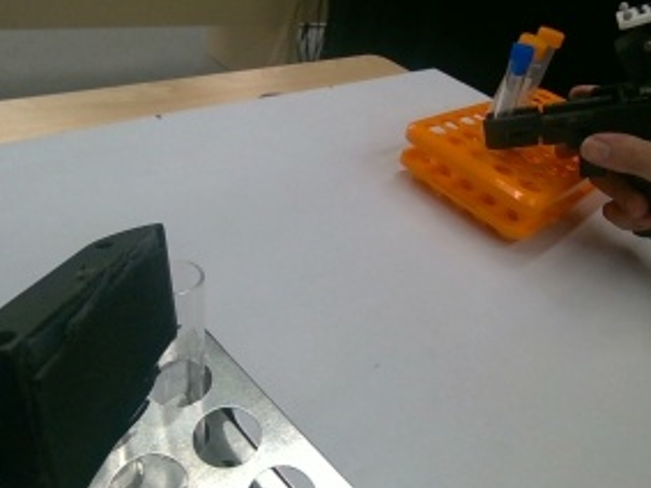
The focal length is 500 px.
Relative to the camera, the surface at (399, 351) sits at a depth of 273 mm.
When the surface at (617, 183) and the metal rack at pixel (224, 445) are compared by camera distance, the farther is the surface at (617, 183).
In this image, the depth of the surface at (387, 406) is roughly 245 mm.
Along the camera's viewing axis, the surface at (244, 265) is 304 mm out.
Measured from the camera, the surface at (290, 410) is 235 mm away.
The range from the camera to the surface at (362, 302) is 297 mm.
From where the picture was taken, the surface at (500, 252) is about 363 mm away.
